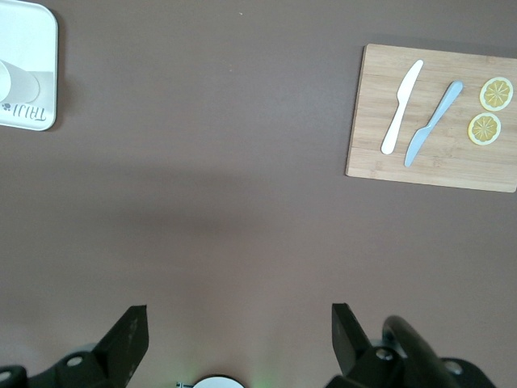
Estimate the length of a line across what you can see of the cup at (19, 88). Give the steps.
Actual span ≈ 6.0 cm
Opposite edges: (19, 68), (19, 103)
Span in the image = 103 − 68 = 35 px
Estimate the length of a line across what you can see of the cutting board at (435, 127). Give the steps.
Actual span ≈ 24.0 cm
Opposite edges: (430, 183), (444, 52)
Span in the image = √((444 − 430)² + (183 − 52)²) = 132 px
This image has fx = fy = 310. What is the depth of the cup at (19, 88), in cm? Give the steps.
Distance from the camera = focal length × actual span / span in the image = 310 × 6.0 / 35 = 53.1 cm
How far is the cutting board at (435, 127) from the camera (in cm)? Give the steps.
Distance from the camera = focal length × actual span / span in the image = 310 × 24.0 / 132 = 56.4 cm
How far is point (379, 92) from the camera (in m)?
0.57
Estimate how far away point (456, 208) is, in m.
0.62
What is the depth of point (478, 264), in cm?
64.3
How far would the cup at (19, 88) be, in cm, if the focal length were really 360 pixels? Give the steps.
Distance from the camera = focal length × actual span / span in the image = 360 × 6.0 / 35 = 61.7 cm
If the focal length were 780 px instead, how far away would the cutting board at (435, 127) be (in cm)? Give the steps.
Distance from the camera = focal length × actual span / span in the image = 780 × 24.0 / 132 = 141.8 cm
